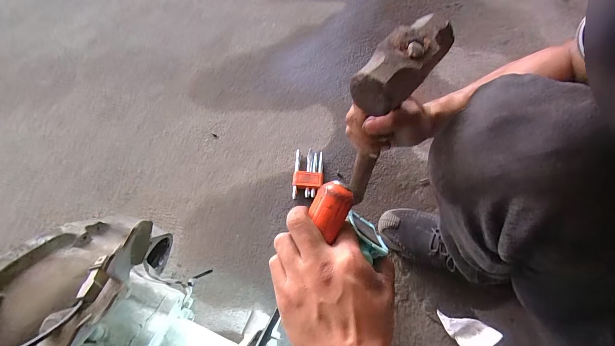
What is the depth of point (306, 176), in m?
0.67
